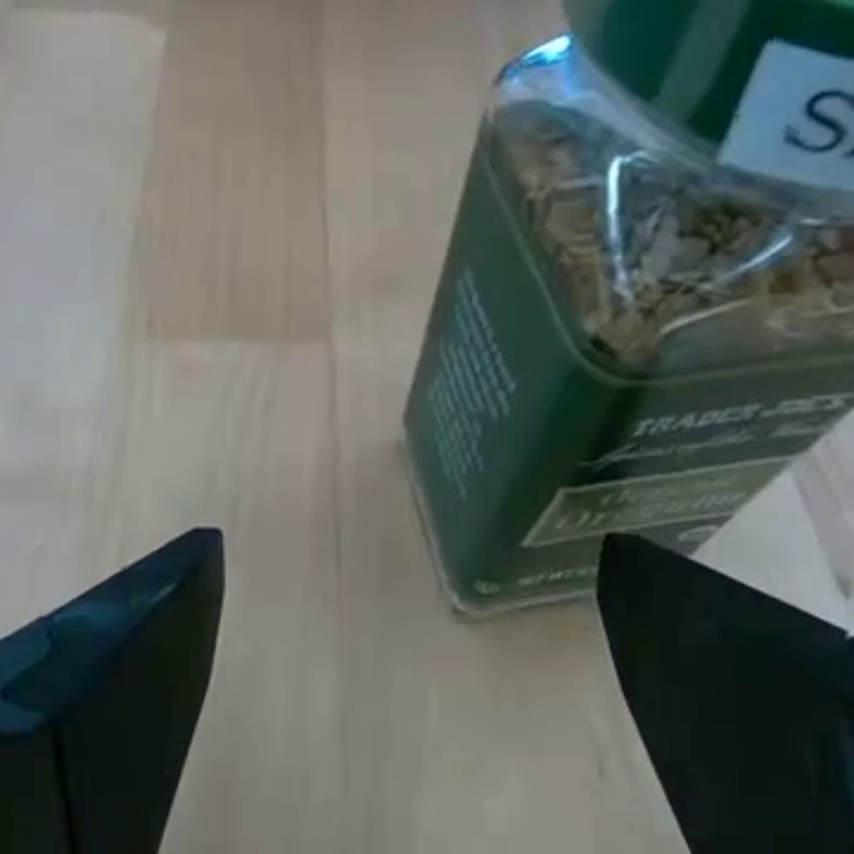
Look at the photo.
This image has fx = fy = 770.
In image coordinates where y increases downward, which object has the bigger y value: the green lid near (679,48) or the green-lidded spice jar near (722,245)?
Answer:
the green-lidded spice jar
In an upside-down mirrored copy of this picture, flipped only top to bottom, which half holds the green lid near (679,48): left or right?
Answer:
right
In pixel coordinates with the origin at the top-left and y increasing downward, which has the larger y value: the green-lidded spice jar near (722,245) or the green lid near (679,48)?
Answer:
the green-lidded spice jar
